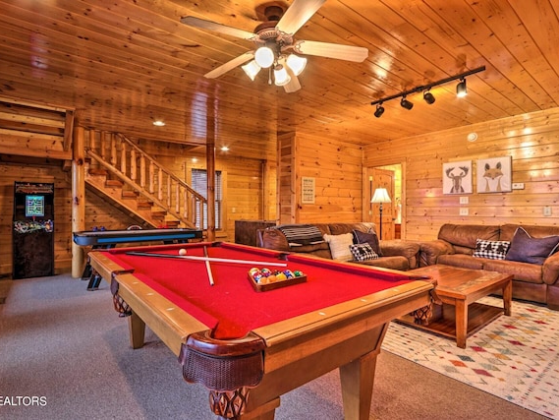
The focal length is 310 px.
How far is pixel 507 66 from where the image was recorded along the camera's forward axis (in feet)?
9.71

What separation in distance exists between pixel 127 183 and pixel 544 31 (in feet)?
18.5

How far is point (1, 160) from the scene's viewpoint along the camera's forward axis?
4997 millimetres

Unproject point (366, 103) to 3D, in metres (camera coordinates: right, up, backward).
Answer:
(1.12, 1.36, -4.01)

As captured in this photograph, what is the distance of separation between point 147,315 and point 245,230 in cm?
567

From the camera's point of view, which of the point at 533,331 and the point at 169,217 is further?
the point at 169,217

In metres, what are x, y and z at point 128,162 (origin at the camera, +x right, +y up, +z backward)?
(-3.12, 0.97, -6.36)

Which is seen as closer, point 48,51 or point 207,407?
point 207,407

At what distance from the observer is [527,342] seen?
2596mm

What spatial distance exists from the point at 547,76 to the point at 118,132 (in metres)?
5.95

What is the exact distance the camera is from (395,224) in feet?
26.4

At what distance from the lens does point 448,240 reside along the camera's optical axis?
4.90 meters

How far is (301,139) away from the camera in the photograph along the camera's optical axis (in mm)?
5320

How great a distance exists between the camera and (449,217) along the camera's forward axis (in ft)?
17.2

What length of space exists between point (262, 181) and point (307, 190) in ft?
10.4

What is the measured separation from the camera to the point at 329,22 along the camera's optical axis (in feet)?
7.30

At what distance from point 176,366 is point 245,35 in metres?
2.23

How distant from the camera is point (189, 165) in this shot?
727 cm

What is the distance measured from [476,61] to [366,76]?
0.96 metres

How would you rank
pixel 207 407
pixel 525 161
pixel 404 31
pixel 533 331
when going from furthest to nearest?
pixel 525 161, pixel 533 331, pixel 404 31, pixel 207 407

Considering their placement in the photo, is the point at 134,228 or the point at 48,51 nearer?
the point at 48,51

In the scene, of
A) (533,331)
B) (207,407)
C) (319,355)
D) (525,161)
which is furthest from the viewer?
(525,161)

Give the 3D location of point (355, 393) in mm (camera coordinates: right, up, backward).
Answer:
(351, -855, -1456)
